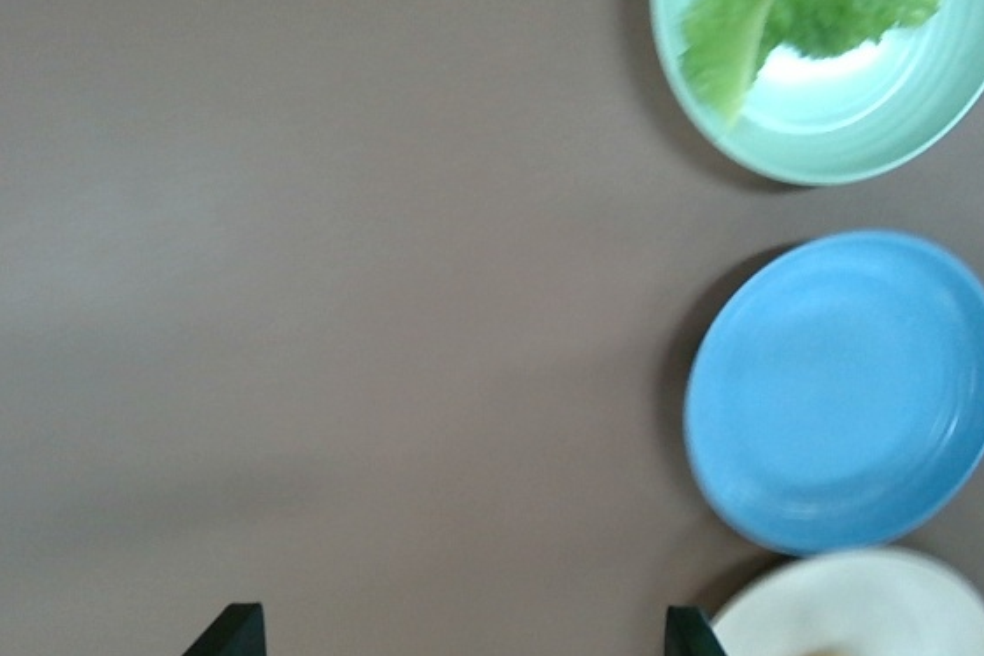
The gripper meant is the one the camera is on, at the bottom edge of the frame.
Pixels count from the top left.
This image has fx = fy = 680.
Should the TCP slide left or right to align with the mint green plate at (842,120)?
right
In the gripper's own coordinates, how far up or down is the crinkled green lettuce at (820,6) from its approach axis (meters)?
0.245m up
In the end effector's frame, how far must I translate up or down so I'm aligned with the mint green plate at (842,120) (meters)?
0.192m up
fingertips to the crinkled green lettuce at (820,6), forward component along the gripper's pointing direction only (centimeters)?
around 21.4cm
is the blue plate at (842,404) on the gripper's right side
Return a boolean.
true
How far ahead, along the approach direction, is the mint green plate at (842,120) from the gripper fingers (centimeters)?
around 23.1cm
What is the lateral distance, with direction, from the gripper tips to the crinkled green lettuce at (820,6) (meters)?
0.175m to the right
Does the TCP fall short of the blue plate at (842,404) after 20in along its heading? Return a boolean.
false
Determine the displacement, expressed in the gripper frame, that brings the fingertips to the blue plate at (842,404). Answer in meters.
0.219m to the right, 0.028m up, 0.262m forward
